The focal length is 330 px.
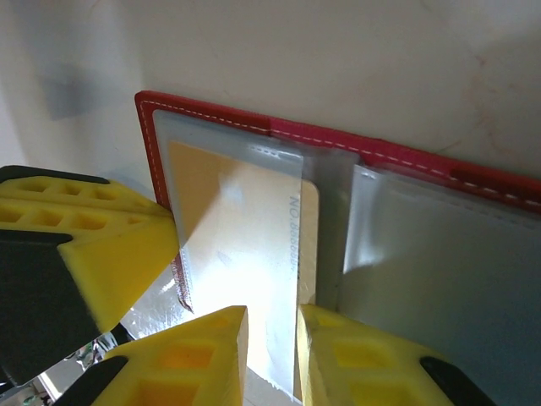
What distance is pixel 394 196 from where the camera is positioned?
0.226 feet

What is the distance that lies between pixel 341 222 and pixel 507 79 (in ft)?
0.134

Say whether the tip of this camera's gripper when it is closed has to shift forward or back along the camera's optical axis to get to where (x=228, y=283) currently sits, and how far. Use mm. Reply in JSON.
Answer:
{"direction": "forward", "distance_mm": 21}

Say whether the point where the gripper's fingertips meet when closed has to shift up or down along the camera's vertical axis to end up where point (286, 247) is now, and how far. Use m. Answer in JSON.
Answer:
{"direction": "up", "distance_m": 0.022}

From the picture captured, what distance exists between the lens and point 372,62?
0.064 m

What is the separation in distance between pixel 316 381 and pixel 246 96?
0.069 metres

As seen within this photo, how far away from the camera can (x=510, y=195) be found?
0.186 feet

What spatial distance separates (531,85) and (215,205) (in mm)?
78

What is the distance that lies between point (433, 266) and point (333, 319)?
2.7 centimetres

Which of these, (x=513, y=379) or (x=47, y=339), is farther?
(x=47, y=339)

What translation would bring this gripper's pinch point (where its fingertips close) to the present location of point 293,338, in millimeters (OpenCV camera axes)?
(6, 9, 10)

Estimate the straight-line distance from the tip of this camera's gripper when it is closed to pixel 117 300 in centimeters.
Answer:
5.4

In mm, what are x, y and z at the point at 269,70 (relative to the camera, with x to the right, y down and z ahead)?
(0, -32, 80)

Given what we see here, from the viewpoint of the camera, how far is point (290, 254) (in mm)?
88

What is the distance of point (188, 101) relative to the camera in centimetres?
10.4

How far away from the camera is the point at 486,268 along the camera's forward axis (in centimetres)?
6.2

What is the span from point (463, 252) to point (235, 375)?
5.2 centimetres

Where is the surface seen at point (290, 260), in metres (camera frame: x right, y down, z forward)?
(0.006, 0.015, 0.089)

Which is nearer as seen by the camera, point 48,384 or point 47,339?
point 47,339

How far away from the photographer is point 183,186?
0.360ft

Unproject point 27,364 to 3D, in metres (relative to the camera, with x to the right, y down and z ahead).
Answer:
(-0.079, 0.053, 0.108)

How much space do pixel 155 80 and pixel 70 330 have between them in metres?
0.087

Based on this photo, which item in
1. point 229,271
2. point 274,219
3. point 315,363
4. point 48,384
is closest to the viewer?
point 315,363

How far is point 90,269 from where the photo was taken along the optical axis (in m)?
0.101

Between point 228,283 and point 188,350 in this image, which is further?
point 228,283

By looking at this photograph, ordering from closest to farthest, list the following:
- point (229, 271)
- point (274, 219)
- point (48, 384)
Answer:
1. point (274, 219)
2. point (229, 271)
3. point (48, 384)

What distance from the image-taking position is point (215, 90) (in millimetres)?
95
